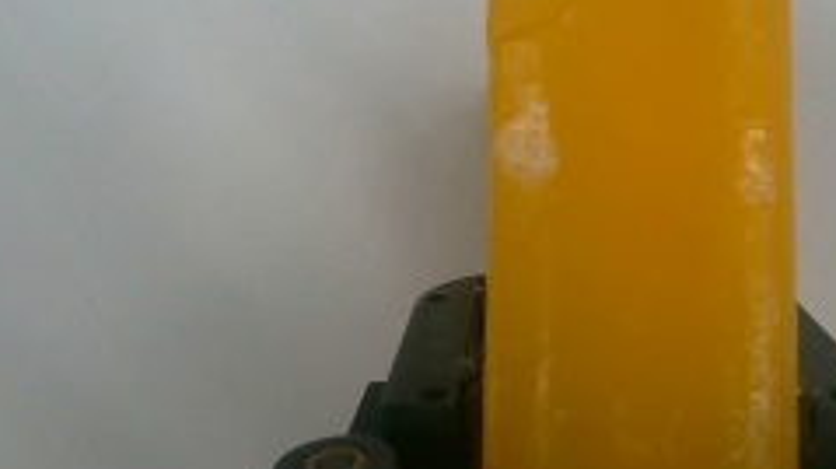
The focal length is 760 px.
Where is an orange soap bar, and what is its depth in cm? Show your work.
Position in the image: (641, 358)
Opposite edges: (487, 297), (792, 297)
Apparent span = 792 - 487 = 305 px
True span ≈ 2.8 cm
Depth = focal length * true span / apparent span = 760 * 2.8 / 305 = 7.0 cm
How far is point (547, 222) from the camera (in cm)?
6.9
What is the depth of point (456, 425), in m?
0.08
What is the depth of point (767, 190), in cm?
6.8
